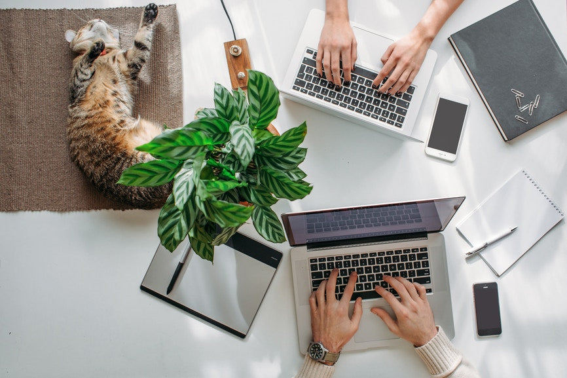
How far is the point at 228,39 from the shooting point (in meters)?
1.12

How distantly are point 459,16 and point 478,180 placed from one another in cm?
47

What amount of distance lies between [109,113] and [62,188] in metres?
0.25

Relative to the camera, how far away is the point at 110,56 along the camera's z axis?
3.74 feet

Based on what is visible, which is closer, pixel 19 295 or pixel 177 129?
pixel 177 129

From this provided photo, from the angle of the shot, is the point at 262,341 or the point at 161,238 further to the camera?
the point at 262,341

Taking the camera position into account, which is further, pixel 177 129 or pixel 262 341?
pixel 262 341

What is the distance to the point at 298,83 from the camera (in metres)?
1.03

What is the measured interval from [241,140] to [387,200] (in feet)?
1.98

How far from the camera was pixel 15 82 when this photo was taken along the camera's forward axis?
113 centimetres

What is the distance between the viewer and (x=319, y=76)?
1.02m

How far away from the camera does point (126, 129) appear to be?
1.11 metres

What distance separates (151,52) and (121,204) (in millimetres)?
450

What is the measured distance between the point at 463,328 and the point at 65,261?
1137 millimetres

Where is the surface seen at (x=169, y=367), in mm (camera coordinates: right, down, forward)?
(-316, 497, 1073)

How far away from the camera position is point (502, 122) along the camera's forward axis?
3.50 ft

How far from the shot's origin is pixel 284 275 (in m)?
1.07

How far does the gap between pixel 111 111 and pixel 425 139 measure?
0.90 metres

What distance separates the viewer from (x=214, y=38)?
3.66ft

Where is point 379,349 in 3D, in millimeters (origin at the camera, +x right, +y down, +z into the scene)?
(266, 444, 1068)

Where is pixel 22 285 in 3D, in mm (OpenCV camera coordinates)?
(-743, 276, 1100)
